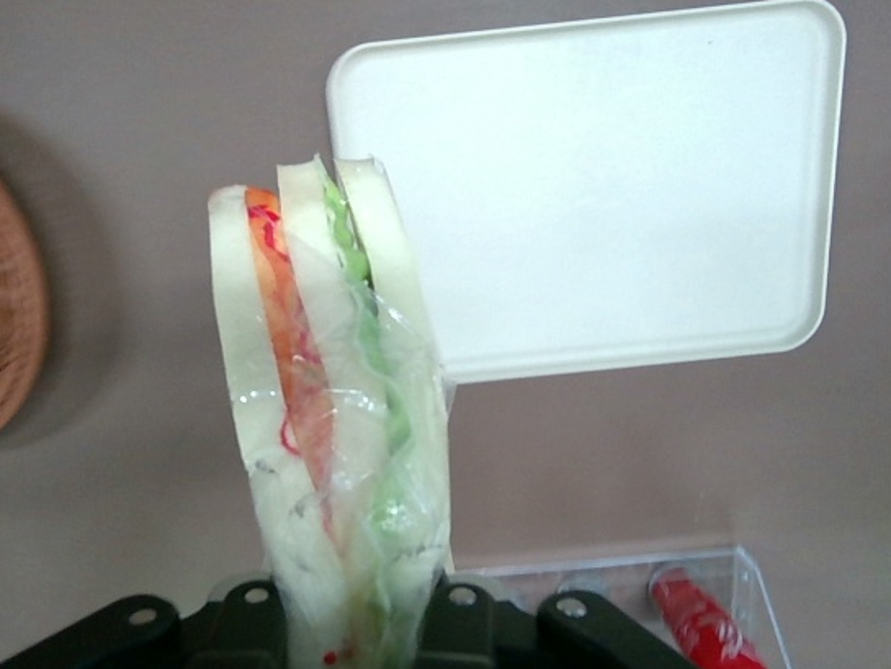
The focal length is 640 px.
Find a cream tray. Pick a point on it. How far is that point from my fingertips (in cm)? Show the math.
Where the fingertips would meet: pixel (367, 543), depth ≈ 16.3 cm
Cream tray: pixel (623, 185), depth ≈ 49.0 cm
Forward = object depth - fingertip depth = 49.0 - 16.3 = 32.7 cm
Right of the fingertips ≈ 17.4 cm
Down from the fingertips ≈ -17.2 cm
Distance = √(forward² + right² + down²) = √(32.7² + 17.4² + (-17.2)²) = 40.8 cm
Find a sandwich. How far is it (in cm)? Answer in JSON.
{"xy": [332, 431], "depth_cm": 11.7}
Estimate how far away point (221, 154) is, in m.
0.486
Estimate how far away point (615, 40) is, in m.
0.462
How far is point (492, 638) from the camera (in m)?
0.104
